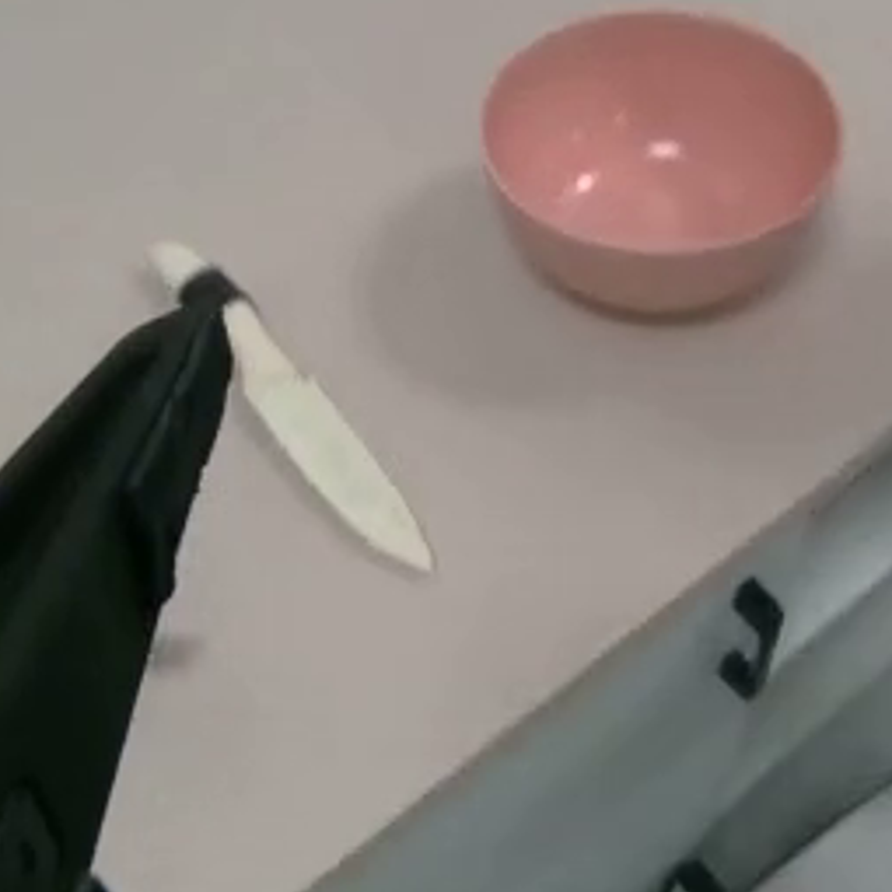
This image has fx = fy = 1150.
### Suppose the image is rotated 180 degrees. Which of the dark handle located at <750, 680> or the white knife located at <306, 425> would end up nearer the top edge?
The dark handle

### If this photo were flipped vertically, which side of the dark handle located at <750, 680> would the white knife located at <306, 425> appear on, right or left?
Left

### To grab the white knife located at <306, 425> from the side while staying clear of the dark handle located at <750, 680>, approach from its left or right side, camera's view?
Left

